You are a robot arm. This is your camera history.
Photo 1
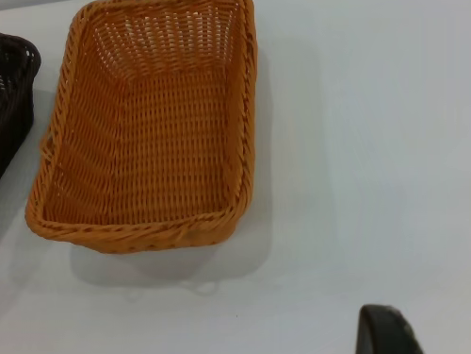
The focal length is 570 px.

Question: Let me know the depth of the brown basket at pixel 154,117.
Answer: 0.668 m

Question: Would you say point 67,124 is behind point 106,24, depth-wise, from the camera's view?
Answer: no

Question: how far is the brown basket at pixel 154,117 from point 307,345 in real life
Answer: 0.315 m

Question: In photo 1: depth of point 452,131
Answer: 0.604 m

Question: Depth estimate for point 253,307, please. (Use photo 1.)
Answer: 0.530 m

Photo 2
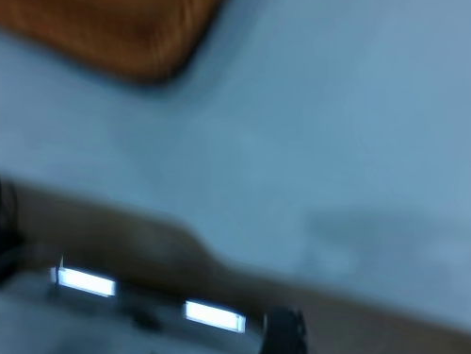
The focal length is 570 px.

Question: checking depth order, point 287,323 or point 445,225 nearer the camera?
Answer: point 287,323

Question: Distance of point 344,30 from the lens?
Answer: 0.514 m

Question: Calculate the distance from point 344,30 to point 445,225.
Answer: 0.191 m

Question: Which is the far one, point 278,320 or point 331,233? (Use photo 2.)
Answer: point 331,233

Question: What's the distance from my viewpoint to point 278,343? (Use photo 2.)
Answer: 0.104 m

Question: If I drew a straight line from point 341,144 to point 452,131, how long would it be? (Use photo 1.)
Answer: 0.113 m

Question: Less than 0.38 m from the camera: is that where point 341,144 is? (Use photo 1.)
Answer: no

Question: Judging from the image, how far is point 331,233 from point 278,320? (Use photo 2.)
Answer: 0.400 m

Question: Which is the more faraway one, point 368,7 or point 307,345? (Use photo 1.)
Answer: point 368,7

